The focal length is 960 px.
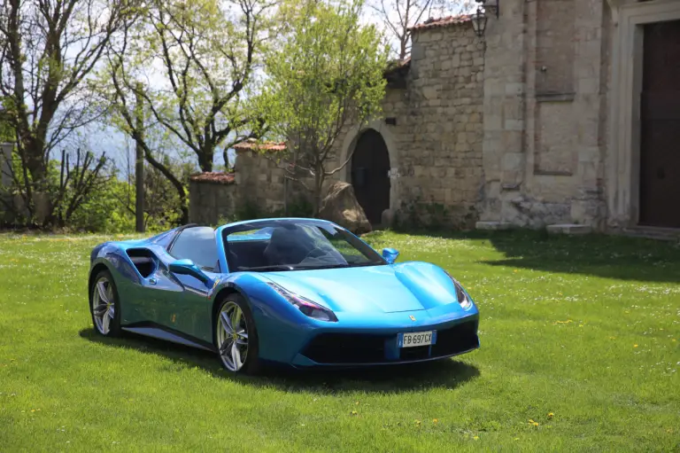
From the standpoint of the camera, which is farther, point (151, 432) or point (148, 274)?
point (148, 274)

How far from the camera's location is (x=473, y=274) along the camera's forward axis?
14.5 meters

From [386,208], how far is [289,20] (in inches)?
454

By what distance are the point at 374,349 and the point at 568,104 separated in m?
15.2

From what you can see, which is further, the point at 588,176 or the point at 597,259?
the point at 588,176

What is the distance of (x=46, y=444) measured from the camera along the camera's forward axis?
206 inches

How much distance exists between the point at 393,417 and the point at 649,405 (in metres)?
1.69

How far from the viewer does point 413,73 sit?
2495 centimetres

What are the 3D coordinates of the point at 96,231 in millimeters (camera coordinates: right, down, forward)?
(-8056, 176, 31734)

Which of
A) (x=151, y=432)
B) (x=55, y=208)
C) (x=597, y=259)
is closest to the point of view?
(x=151, y=432)

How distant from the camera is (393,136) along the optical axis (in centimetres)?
2566

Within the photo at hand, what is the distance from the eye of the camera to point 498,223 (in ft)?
71.1

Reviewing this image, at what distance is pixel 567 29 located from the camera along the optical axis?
821 inches

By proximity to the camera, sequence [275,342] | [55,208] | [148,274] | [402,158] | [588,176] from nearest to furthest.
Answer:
[275,342], [148,274], [588,176], [402,158], [55,208]

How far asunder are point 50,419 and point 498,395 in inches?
113

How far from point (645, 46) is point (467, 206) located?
612 cm

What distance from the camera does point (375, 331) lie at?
22.2ft

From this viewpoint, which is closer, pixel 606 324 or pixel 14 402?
pixel 14 402

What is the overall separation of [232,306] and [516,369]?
88.6 inches

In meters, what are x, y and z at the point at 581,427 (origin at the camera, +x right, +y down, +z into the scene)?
(1.41, 1.17, 5.58)

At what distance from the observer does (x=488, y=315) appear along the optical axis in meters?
10.3

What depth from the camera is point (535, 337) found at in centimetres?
880

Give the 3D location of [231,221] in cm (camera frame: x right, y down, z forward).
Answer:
(-320, -16, 2828)
